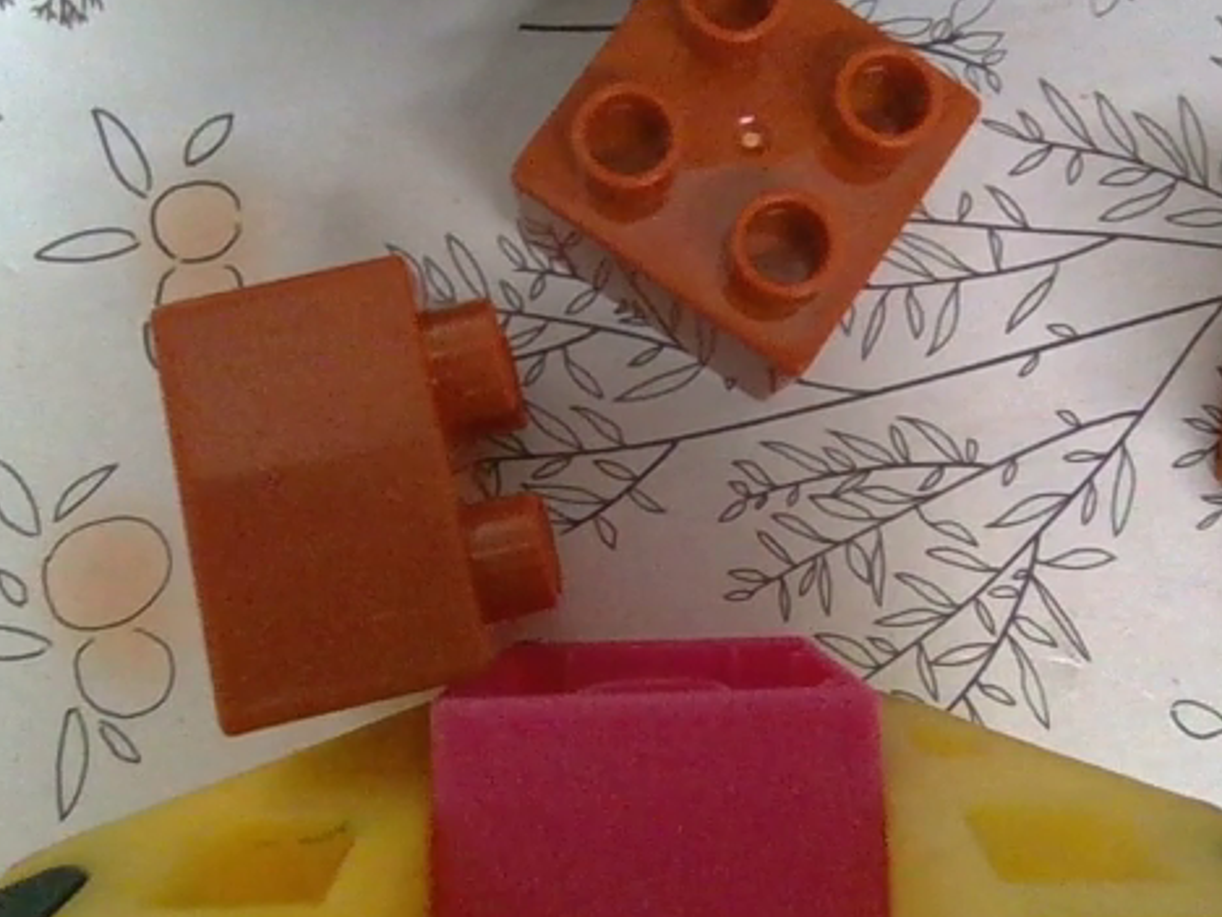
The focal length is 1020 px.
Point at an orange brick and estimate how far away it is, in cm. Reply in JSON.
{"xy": [750, 139], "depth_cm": 9.0}
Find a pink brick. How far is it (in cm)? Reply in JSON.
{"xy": [664, 813], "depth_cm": 6.8}
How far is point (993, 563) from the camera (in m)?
0.105
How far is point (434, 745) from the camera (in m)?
0.069
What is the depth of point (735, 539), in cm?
10.5
